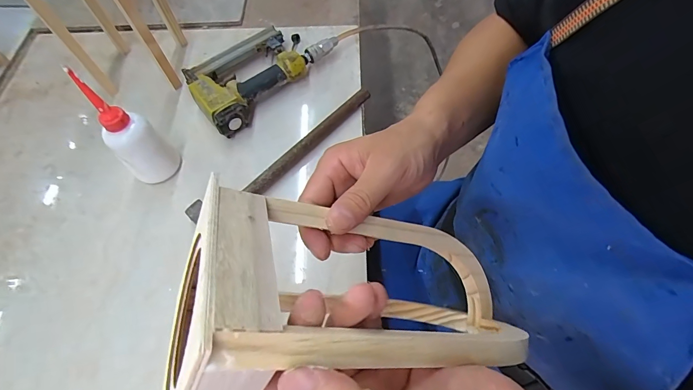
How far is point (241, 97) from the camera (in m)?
0.54
